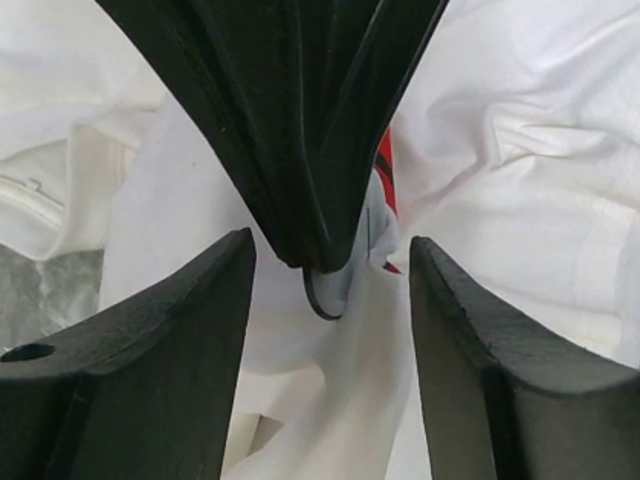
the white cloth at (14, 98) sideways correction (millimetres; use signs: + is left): 157
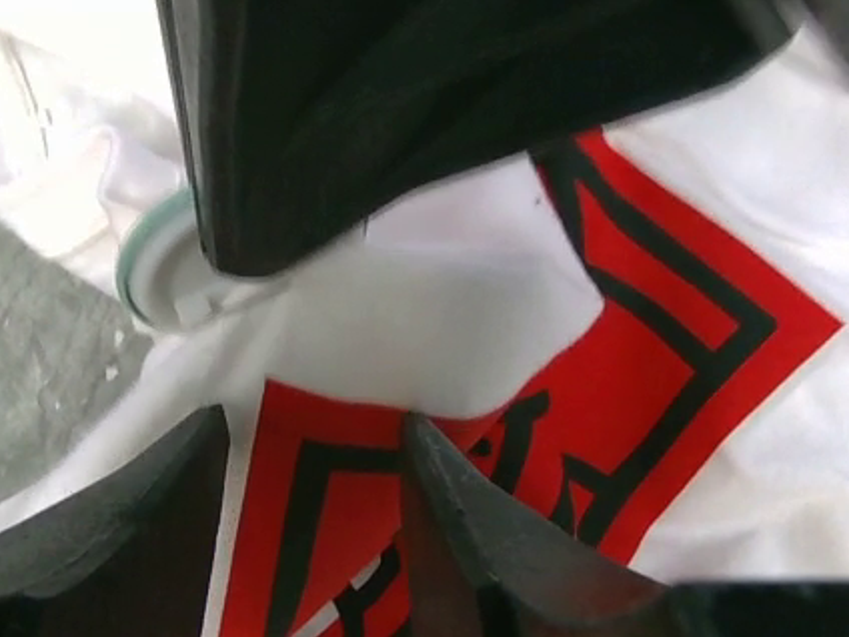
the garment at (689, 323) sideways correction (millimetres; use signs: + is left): -102
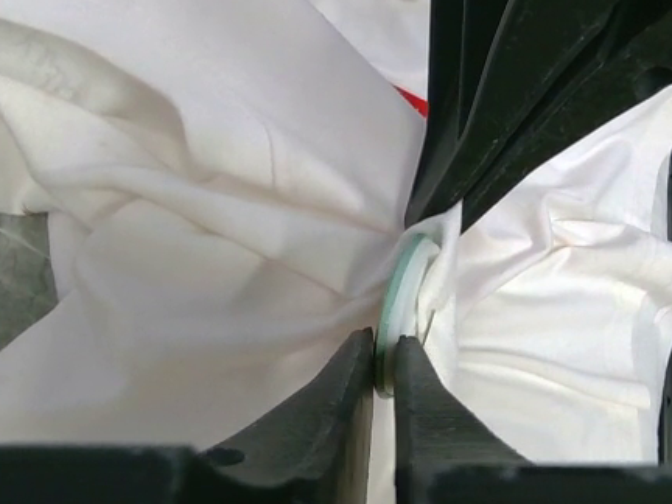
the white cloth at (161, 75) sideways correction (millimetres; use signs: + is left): 70
